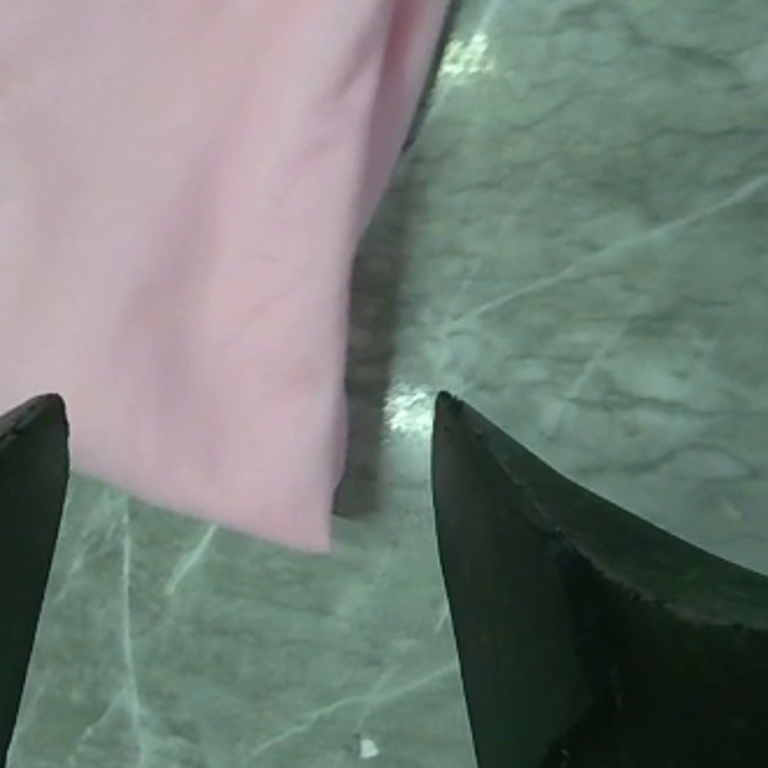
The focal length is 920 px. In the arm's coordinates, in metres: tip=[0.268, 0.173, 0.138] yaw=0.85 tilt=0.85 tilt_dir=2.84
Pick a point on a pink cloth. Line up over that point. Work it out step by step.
Pink cloth: pixel (84, 101)
Going straight down, the gripper lands at: (451, 323)
Offset right in the image ≈ -0.106 m
Offset up in the image ≈ 0.065 m
Image right, in the arm's axes = (cos(yaw), sin(yaw)) = (cos(0.85), sin(0.85)) = (0.660, 0.751)
Image up, in the arm's axes = (-sin(yaw), cos(yaw)) = (-0.751, 0.660)
Move = offset right * image right + offset up * image up = -0.106 * (0.660, 0.751) + 0.065 * (-0.751, 0.660) = (-0.119, -0.037) m
New position = tip + move = (0.268, 0.173) + (-0.119, -0.037) = (0.149, 0.136) m
Distance to move = sqrt((-0.119)^2 + (-0.037)^2) = 0.125 m
Already lined up (within 0.02 m)? 0.125 >= 0.02, so no
